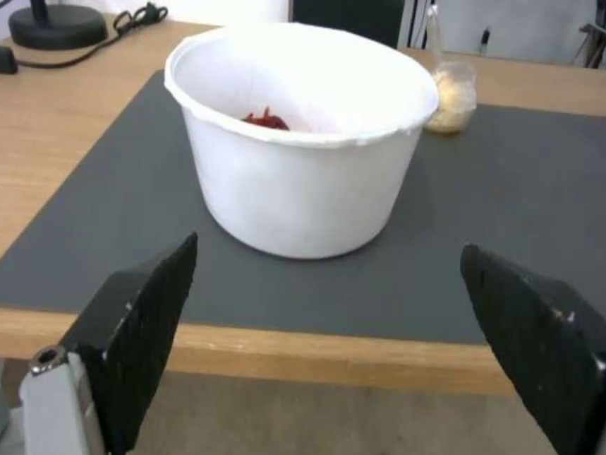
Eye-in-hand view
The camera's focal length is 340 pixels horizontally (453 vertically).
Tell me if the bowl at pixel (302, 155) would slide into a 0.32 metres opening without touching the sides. yes
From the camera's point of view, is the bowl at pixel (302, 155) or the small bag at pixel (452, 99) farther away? My answer is the small bag.
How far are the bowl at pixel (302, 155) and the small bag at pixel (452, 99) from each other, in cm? They're about 31.3 centimetres apart.
